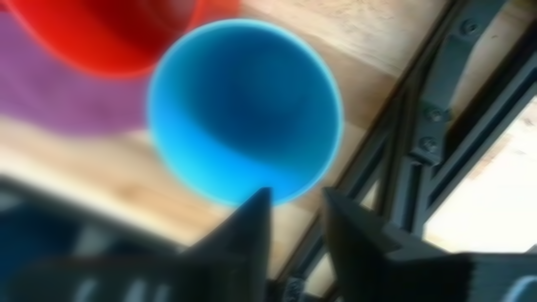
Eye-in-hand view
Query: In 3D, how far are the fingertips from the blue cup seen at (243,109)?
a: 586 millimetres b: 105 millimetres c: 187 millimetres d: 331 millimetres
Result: b
